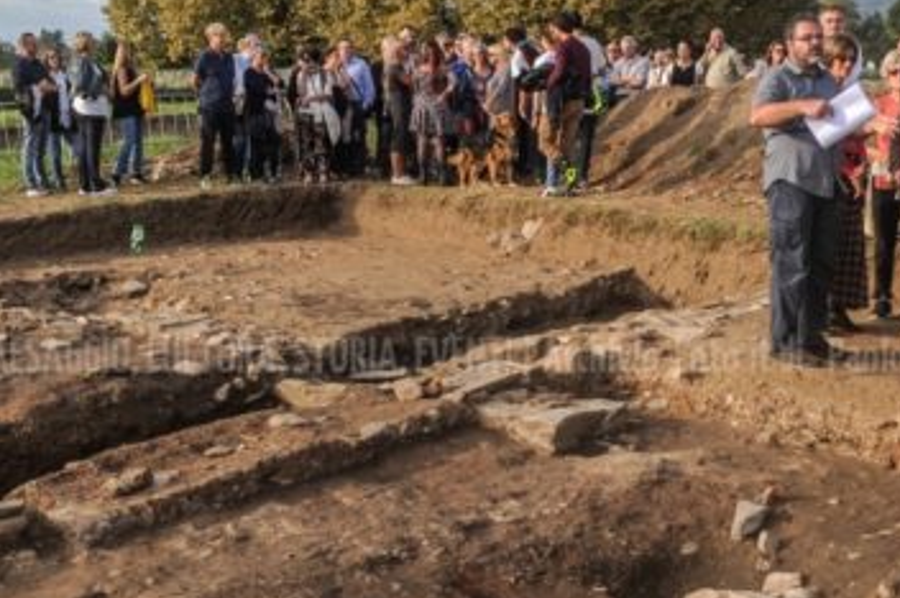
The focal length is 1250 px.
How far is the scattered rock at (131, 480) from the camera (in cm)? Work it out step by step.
Endpoints: (108, 489), (154, 476)
Physical size ≈ 24.4 cm
Apparent size = √((154 - 108)² + (489 - 476)²) = 48 px
Distance = focal length · physical size / apparent size = 1250 · 24.4 / 48 = 635.4 cm
